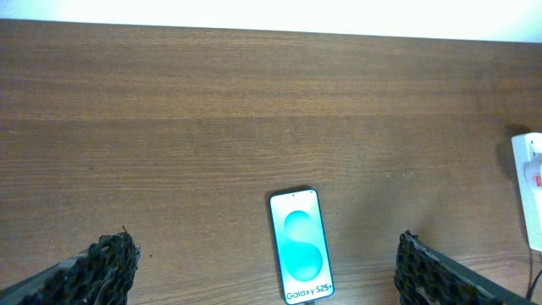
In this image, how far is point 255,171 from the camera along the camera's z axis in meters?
0.419

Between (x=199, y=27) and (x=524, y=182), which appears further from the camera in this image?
(x=524, y=182)

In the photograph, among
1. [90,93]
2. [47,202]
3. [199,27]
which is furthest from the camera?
[199,27]

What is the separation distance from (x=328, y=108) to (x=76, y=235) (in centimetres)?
41.0

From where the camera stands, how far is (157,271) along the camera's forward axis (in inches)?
14.70

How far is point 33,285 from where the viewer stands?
6.1 cm

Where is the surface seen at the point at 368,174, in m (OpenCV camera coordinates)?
(0.159, 0.034, 0.452)

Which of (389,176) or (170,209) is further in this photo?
(389,176)

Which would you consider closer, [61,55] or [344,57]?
[61,55]

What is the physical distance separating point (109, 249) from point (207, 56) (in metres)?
0.399

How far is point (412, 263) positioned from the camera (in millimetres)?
88

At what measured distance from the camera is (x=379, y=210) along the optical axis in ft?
1.461

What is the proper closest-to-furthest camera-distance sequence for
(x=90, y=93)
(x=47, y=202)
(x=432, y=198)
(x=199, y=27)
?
(x=47, y=202) < (x=90, y=93) < (x=199, y=27) < (x=432, y=198)

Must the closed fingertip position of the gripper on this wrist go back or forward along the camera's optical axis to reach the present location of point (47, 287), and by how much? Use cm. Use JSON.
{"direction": "back", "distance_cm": 3.5}

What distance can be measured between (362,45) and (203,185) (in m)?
0.364

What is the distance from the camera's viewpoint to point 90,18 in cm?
39.6

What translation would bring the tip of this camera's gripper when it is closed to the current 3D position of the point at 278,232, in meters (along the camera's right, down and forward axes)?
(0.010, 0.082, 0.308)

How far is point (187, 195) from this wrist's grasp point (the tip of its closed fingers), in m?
0.325

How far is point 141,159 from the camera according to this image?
0.392 meters

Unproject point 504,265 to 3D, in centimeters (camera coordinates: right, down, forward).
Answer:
(40.3, 19.4, 47.1)

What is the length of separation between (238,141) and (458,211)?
1.298ft

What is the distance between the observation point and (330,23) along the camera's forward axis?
0.453m

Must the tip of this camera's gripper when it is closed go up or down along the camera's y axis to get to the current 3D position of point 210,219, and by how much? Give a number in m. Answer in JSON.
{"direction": "down", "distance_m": 0.061}

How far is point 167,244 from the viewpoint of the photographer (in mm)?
381

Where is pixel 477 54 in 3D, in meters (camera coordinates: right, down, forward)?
(0.403, -0.194, 0.534)

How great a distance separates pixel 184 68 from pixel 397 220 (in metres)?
0.419

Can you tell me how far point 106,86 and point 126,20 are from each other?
10.5 cm
